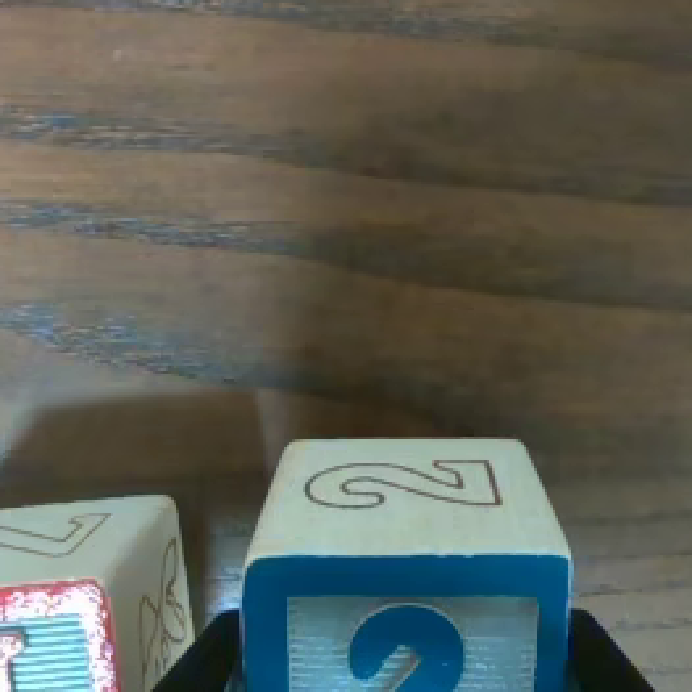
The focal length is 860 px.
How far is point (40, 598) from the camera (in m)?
0.088
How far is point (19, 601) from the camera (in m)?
0.088
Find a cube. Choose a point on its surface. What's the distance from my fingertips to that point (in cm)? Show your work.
Where the fingertips would meet: pixel (386, 658), depth ≈ 9.5 cm
Cube: pixel (409, 553), depth ≈ 7.7 cm
Forward = object depth - fingertip depth = 7.7 - 9.5 = -1.8 cm
Right of the fingertips ≈ 0.2 cm
Down from the fingertips ≈ -1.6 cm
Distance = √(forward² + right² + down²) = √((-1.8)² + 0.2² + (-1.6)²) = 2.4 cm
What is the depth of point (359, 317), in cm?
11.5
